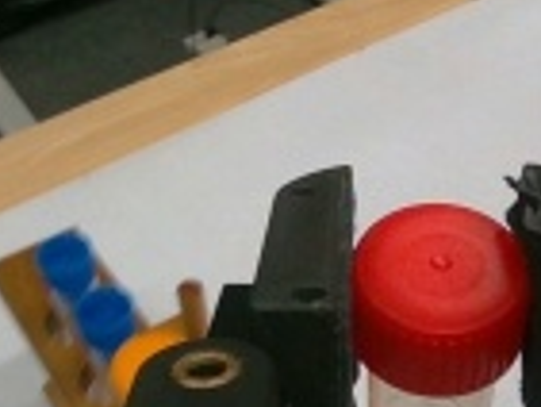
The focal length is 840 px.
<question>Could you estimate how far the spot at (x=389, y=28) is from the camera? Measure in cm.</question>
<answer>61.2 centimetres</answer>
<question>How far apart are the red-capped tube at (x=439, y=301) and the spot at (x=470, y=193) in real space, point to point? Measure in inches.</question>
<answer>14.3 inches</answer>
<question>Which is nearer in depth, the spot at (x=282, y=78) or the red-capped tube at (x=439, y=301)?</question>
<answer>the red-capped tube at (x=439, y=301)</answer>
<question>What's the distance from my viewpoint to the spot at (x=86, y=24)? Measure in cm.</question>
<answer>192.3 centimetres</answer>
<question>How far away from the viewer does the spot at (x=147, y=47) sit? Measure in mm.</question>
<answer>1817 millimetres</answer>
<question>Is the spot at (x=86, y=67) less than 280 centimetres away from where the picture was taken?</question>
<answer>yes</answer>
